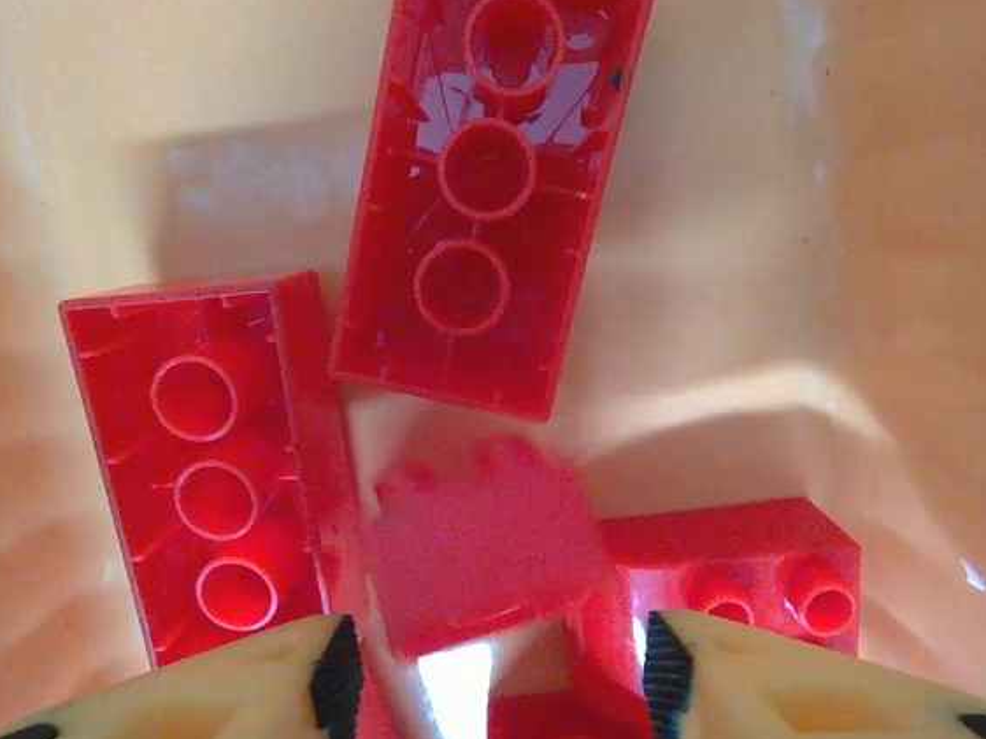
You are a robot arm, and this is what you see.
The white rounded-rectangular plastic tub at 814,318, left or right of the fingertips, and how much? Roughly is fine.
right 0.05 meters
Forward gap along the tool axis between gripper tips and the red lego at 511,58? Roughly is fine.
about 0.04 meters
How far above or below the gripper's pointing line is the white rounded-rectangular plastic tub at 814,318 in the wrist camera image? Roughly is fine.
up 0.03 meters
Say the move that gets the fingers lined up with the red lego at 511,58. Roughly is fine.
right 0.00 meters; up 0.07 meters
How far in front of the end effector tip, along its axis, is the white rounded-rectangular plastic tub at 814,318? Roughly is fine.
about 0.04 meters
